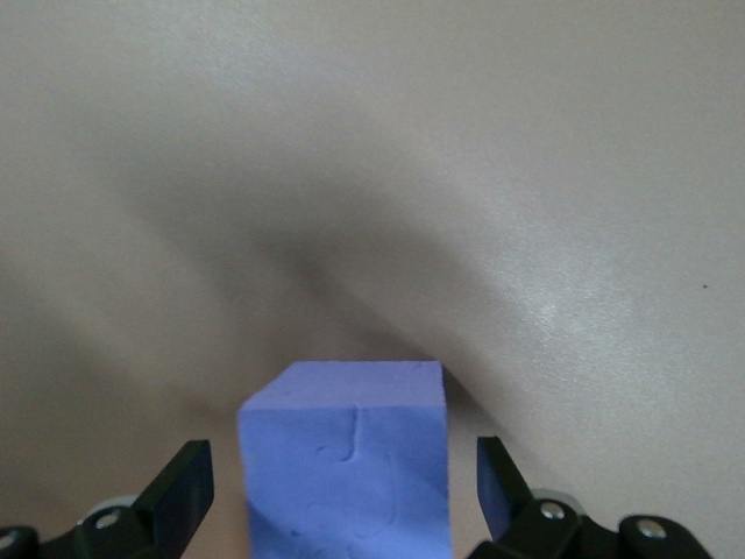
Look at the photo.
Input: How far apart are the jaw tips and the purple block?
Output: roughly 42 millimetres
